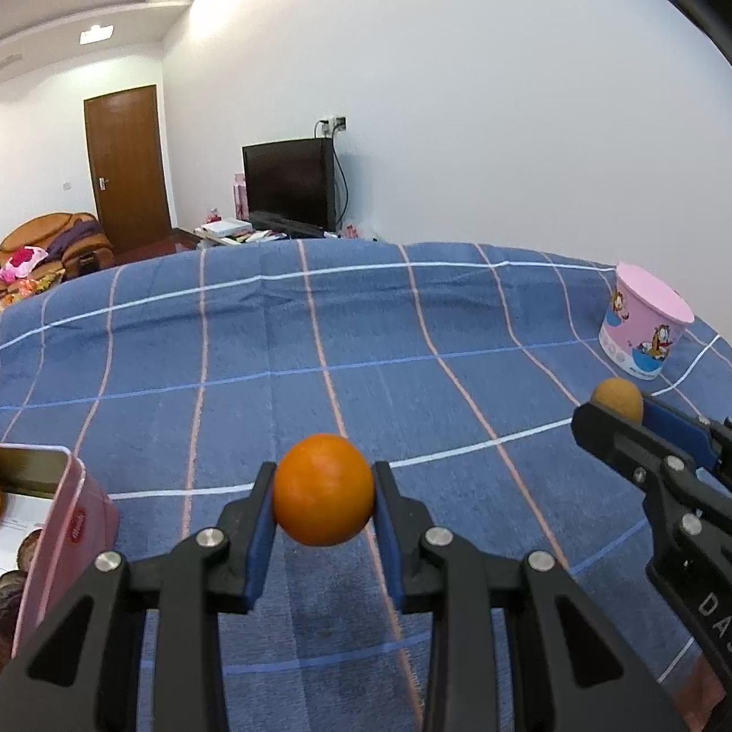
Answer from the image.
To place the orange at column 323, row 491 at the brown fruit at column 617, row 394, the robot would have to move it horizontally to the right in the image.
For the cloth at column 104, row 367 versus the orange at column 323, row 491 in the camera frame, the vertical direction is up.
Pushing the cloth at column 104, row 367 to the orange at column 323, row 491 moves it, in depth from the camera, closer
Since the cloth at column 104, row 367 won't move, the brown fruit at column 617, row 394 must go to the left in the image to meet it.
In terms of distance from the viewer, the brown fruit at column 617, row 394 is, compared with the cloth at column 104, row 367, closer.
